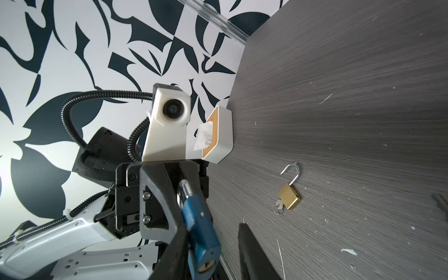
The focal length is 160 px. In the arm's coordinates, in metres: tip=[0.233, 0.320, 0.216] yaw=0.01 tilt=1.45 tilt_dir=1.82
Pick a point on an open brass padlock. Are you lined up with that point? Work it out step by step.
Open brass padlock: pixel (289, 196)
Going straight down, the gripper lands at: (387, 267)
Error right in the image ~ -0.066 m
Error up in the image ~ 0.103 m
Image right, in the arm's axes = (cos(yaw), sin(yaw)) = (cos(0.01), sin(0.01)) = (1.000, 0.010)
Image up, in the arm's axes = (-sin(yaw), cos(yaw)) = (-0.010, 1.000)
Move = error right * image right + error up * image up = -0.066 * (1.000, 0.010) + 0.103 * (-0.010, 1.000) = (-0.067, 0.102) m
New position = tip + move = (0.233, 0.320) + (-0.067, 0.102) = (0.166, 0.422) m
Distance to move = sqrt((-0.067)**2 + 0.102**2) = 0.122 m
Lined up (within 0.02 m)? 0.122 >= 0.02, so no
